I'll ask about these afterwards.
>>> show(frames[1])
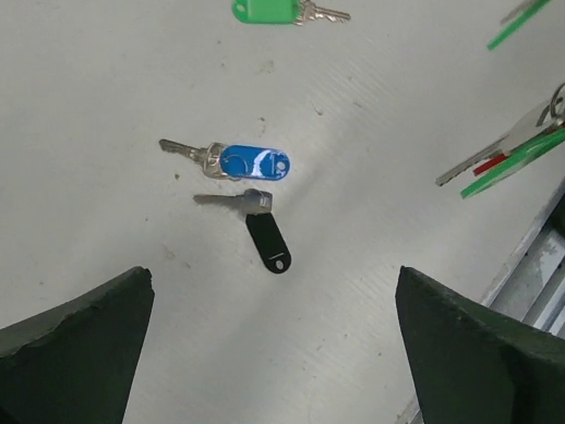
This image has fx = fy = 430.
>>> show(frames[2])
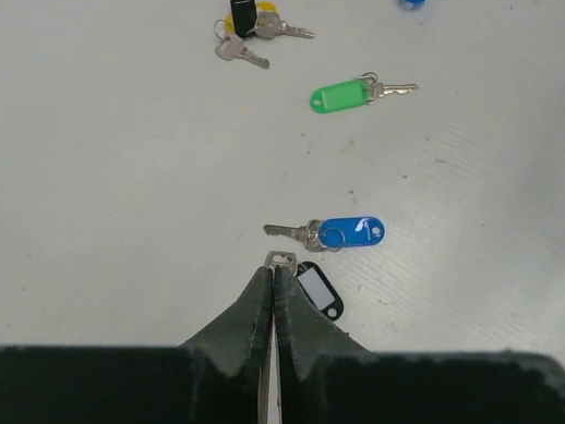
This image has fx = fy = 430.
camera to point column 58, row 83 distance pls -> Somewhere near 392 mm.
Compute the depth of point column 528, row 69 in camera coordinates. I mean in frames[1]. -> 353 mm from the camera.
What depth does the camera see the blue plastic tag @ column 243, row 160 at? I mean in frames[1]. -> 296 mm from the camera.
